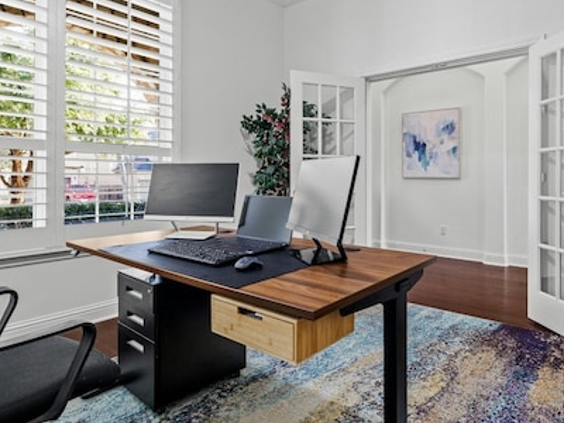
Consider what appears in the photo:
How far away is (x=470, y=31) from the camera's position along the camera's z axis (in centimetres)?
297

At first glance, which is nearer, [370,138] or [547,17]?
[547,17]

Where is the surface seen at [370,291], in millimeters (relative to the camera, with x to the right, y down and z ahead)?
(270, 237, 1186)

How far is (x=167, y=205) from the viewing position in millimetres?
2271

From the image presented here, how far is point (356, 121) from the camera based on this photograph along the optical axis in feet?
12.3

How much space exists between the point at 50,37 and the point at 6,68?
1.14ft

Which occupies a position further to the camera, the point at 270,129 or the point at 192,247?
the point at 270,129

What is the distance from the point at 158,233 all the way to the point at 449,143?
3886mm

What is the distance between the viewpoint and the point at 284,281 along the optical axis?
1.28 metres

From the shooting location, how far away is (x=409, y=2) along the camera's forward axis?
3337 millimetres

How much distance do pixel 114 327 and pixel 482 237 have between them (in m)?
4.01

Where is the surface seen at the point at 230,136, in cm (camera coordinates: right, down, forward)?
(-49, -75, 393)

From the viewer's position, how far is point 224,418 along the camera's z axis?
1.84 meters

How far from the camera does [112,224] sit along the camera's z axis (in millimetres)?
3203

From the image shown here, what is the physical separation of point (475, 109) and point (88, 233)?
4.34 m

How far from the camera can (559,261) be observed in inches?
99.0

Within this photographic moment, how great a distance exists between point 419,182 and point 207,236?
3.81m

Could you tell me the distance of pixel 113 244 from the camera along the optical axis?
2085mm

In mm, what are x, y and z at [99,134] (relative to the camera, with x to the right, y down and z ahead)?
(-1337, -583, 3088)

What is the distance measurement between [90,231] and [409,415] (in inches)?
97.9

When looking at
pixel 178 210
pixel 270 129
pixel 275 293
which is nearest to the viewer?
pixel 275 293

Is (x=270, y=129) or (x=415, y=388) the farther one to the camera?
(x=270, y=129)

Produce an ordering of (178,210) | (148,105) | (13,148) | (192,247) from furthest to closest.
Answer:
(148,105)
(13,148)
(178,210)
(192,247)
